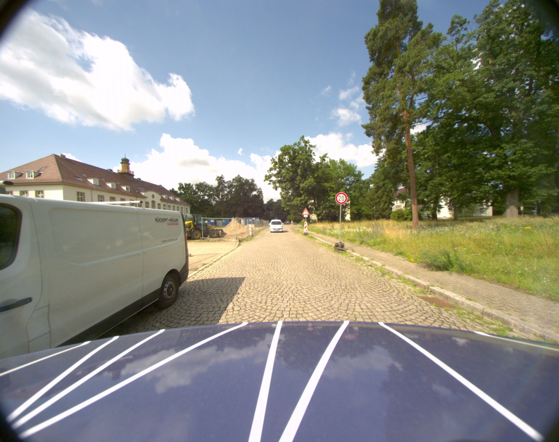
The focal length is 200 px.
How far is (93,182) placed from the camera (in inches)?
1634

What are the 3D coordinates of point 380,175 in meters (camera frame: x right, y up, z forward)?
(31.46, 14.95, 61.88)

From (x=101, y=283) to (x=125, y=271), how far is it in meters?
0.38

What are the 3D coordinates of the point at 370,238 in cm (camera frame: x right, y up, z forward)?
(510, -87, 1118)

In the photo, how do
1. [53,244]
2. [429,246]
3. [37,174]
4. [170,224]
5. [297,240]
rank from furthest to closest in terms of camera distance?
[37,174]
[297,240]
[429,246]
[170,224]
[53,244]

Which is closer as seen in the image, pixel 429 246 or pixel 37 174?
pixel 429 246

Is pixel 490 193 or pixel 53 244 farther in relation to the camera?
pixel 490 193

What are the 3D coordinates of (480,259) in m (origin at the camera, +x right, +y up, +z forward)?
(7.26, -1.33, 7.14)

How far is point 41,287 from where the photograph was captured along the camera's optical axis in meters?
1.81

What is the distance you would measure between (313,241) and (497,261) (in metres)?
11.5

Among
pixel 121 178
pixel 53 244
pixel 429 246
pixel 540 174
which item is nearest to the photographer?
pixel 53 244

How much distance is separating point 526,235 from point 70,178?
195 feet

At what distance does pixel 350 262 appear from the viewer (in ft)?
27.2

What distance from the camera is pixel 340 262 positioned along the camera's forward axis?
829 centimetres

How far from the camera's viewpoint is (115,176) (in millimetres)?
53467

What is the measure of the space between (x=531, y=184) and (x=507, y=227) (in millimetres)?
16256

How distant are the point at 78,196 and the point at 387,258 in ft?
172

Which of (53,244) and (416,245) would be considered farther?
(416,245)

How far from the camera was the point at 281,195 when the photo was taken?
127 feet

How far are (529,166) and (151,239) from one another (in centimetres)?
4053

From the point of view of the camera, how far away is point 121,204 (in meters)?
47.9

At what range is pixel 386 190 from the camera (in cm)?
6202

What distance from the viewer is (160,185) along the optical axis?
76.9 meters
